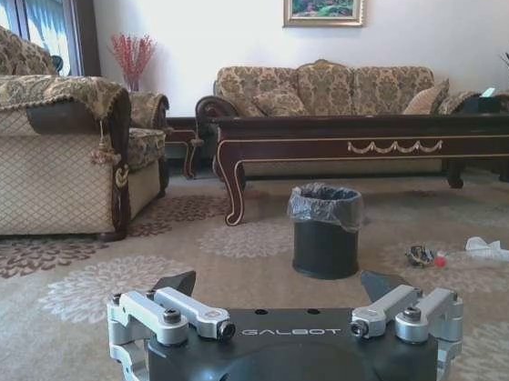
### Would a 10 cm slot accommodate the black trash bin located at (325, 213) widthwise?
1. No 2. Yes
1. No

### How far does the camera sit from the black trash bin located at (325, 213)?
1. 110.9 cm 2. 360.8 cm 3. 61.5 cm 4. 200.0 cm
1. 110.9 cm

